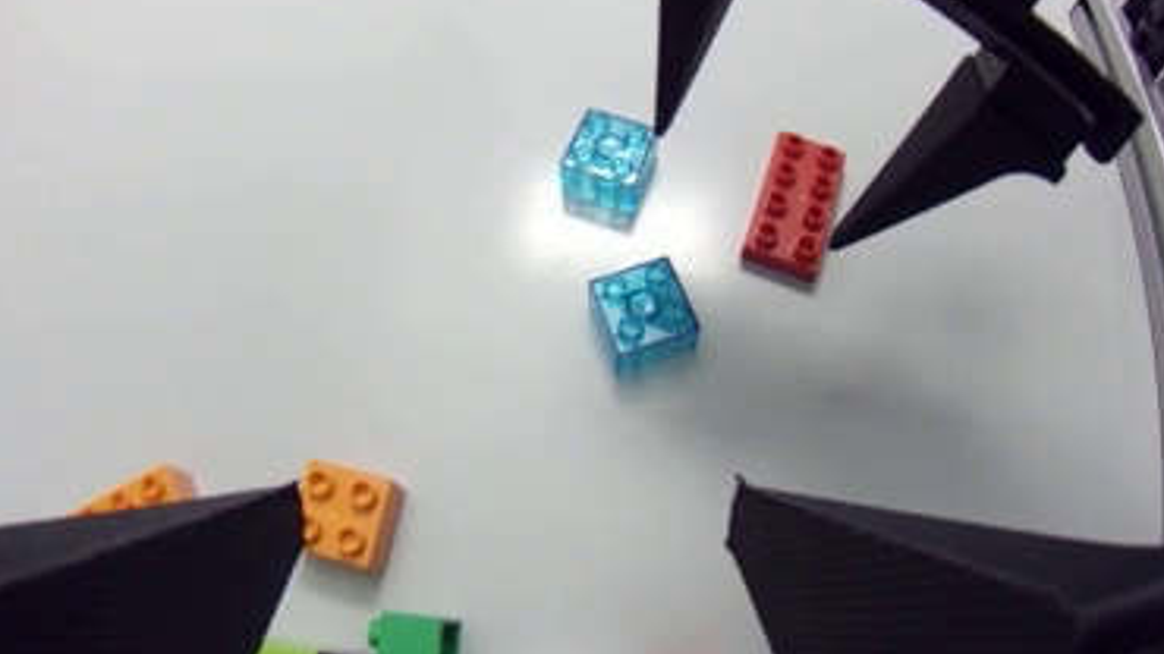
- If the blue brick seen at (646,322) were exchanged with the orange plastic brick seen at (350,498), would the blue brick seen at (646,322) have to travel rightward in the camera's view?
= no
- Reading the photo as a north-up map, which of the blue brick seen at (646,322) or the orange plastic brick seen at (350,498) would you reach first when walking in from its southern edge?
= the orange plastic brick
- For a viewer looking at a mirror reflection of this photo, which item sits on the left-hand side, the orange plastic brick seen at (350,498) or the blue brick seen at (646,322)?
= the blue brick
